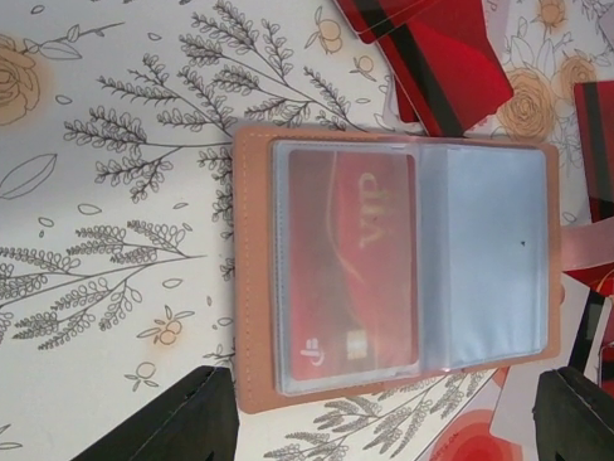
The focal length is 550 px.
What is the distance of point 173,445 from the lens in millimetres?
74

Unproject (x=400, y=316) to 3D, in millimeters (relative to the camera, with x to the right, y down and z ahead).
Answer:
(38, 34, 218)

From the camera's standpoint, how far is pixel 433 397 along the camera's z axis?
239 millimetres

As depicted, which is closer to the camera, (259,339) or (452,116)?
(259,339)

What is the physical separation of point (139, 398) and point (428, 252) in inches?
4.73

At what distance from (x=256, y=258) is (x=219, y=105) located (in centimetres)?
5.9

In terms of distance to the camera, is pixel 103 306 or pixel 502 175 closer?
pixel 103 306

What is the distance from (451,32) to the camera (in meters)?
0.236

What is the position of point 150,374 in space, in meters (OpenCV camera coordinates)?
(-0.053, 0.049, 0.200)

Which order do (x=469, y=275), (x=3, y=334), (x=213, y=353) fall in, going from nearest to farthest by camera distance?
(x=3, y=334) < (x=213, y=353) < (x=469, y=275)

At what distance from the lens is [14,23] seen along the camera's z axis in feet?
0.605

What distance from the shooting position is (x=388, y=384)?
0.715 feet

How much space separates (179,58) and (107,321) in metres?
0.095

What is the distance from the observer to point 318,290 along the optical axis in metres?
0.207

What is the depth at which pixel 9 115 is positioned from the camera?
0.184m

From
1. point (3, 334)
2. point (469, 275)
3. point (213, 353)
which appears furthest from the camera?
point (469, 275)

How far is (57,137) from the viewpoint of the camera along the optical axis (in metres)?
0.189

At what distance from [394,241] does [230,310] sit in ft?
0.224

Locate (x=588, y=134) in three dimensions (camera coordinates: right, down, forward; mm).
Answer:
(149, -51, 269)

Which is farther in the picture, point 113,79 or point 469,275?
point 469,275

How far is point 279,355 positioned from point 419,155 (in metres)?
0.096

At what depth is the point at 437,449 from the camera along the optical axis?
0.784 ft
